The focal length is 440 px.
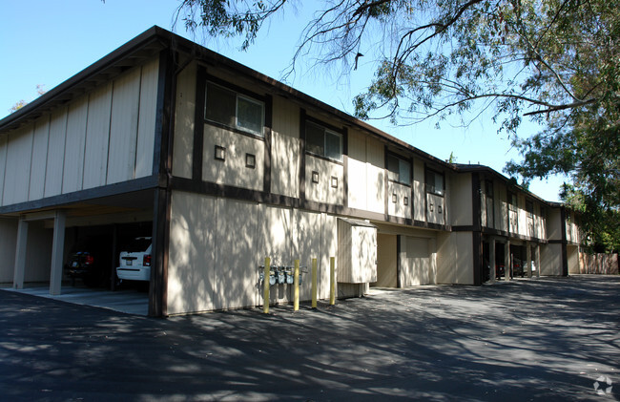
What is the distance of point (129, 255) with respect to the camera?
11883 millimetres

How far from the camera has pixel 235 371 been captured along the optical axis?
568cm

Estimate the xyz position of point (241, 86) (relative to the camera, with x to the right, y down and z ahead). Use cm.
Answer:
(-170, -285, 1097)

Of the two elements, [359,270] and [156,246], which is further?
[359,270]

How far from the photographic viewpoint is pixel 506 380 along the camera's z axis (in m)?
5.68

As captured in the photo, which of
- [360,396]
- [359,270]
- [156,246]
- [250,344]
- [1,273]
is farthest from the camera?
[1,273]

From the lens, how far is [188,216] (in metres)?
9.50

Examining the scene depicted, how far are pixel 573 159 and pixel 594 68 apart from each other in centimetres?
549

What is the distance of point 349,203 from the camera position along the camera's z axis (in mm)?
14414

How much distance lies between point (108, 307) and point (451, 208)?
16.5 metres

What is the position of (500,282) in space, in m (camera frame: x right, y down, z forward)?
(10.31, 4.39, 23.91)

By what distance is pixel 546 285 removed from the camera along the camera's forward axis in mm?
23156

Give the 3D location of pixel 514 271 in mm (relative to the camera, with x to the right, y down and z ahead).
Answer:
(13729, 4736, 29609)

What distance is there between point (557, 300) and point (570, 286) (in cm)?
812

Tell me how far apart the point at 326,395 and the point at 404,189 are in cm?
1375

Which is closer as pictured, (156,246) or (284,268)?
(156,246)

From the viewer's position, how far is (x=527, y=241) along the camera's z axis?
101ft

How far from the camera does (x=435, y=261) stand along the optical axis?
21.6 m

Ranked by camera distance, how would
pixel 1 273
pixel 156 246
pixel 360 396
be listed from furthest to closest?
pixel 1 273 > pixel 156 246 > pixel 360 396

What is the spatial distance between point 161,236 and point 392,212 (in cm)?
1010

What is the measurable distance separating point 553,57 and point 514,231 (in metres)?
16.1

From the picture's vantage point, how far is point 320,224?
13141mm

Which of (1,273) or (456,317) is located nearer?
(456,317)
